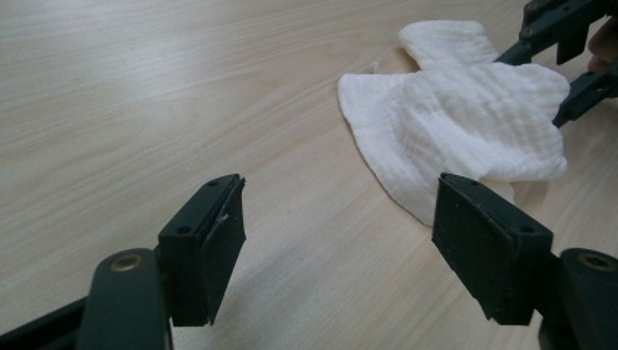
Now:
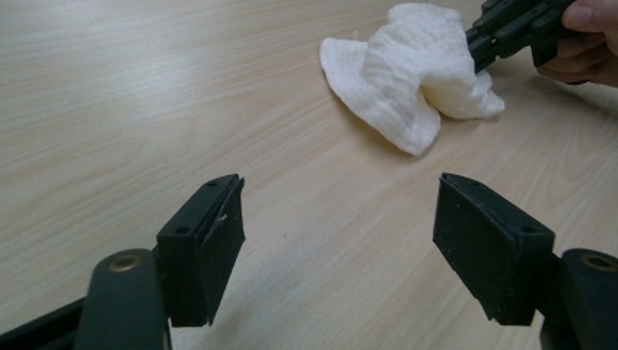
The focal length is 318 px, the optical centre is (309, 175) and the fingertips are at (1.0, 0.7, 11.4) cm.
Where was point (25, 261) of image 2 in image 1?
[31, 235]
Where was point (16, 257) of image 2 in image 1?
[22, 230]
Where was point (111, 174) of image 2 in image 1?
[114, 152]
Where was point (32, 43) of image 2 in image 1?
[33, 24]
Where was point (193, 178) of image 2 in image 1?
[196, 156]
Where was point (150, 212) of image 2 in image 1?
[154, 188]
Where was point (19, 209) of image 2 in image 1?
[23, 185]
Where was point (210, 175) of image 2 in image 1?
[213, 154]
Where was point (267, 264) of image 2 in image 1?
[271, 240]
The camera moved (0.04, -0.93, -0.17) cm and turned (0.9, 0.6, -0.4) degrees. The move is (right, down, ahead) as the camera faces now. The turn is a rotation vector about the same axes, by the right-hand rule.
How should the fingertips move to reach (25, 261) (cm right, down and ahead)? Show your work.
In image 1: (31, 235)
Lens distortion: small
With the camera's turn undone = (31, 235) rotated by (-0.9, -0.6, 0.4) degrees = (24, 239)
Shift in y = 239 - 261 = -22 px
Pixels from centre = 239 - 175 = 64 px
Depth = (focal length · move down - pixels from centre · move ahead) / shift = (318 · (-0.93) - 64 · (-0.17)) / (-22) = (-295.74 - (-10.88)) / (-22) = -284.86 / (-22) = 12.9 cm
Right of the camera = (x - centre x) · depth / focal length = (25 - 309) · 12.9 / 318 = -11.5 cm
Down from the camera = (y - centre y) · depth / focal length = (261 - 175) · 12.9 / 318 = 3.5 cm
From the fingertips = (right, down, depth) - fingertips = (-11.5, 3.5, 12.9) - (1.0, 0.7, 11.4) = (-12.5, 2.8, 1.5) cm
Between the fingers? no
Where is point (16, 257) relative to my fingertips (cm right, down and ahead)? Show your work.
In image 1: (22, 230)
Lens distortion: small
With the camera's turn undone = (22, 230) rotated by (-0.9, -0.6, 0.4) degrees = (15, 234)
Shift in y = 234 - 257 = -23 px
Pixels from centre = 234 - 175 = 59 px
Depth = (focal length · move down - pixels from centre · move ahead) / shift = (318 · (-0.93) - 59 · (-0.17)) / (-23) = (-295.74 - (-10.03)) / (-23) = -285.71 / (-23) = 12.4 cm
Right of the camera = (x - centre x) · depth / focal length = (16 - 309) · 12.4 / 318 = -11.4 cm
Down from the camera = (y - centre y) · depth / focal length = (257 - 175) · 12.4 / 318 = 3.2 cm
From the fingertips = (right, down, depth) - fingertips = (-11.4, 3.2, 12.4) - (1.0, 0.7, 11.4) = (-12.4, 2.5, 1.0) cm
Between the fingers? no
